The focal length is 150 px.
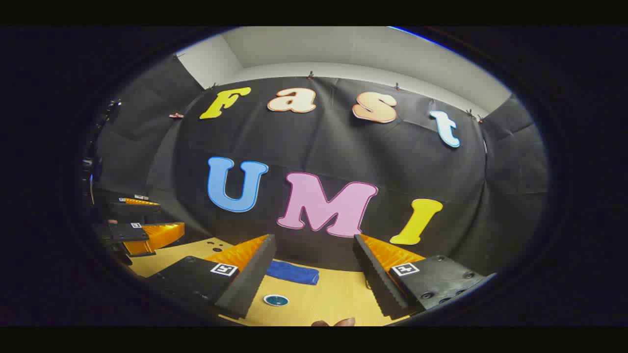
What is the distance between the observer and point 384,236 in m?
0.562

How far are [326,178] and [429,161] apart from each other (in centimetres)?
49.1

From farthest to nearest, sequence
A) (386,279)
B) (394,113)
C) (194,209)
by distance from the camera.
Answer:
1. (194,209)
2. (394,113)
3. (386,279)

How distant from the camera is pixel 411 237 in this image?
1.766 feet

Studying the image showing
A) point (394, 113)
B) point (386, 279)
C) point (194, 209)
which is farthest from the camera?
point (194, 209)

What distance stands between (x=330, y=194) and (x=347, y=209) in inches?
3.64

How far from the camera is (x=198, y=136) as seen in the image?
20.51 inches

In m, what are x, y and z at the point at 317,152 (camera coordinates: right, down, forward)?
(0.013, -0.166, 0.587)

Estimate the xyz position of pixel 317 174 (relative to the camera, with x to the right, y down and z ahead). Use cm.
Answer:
(1.1, -6.3, 59.2)

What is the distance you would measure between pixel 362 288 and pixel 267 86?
4.475 ft

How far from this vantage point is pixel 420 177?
0.517 m

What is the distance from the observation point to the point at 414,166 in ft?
1.704

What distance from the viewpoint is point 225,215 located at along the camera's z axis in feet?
2.181

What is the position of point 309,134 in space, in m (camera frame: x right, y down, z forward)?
(-0.021, -0.256, 0.588)

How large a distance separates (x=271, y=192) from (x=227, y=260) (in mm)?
550

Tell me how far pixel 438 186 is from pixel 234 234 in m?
1.066

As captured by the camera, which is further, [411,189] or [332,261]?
[332,261]

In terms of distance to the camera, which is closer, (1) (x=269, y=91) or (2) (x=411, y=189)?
(2) (x=411, y=189)

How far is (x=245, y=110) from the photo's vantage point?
62.9cm

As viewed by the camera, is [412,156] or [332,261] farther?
[332,261]

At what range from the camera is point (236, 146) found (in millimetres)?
643

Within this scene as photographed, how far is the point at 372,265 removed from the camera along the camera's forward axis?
0.085 metres

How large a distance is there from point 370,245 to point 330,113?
630mm
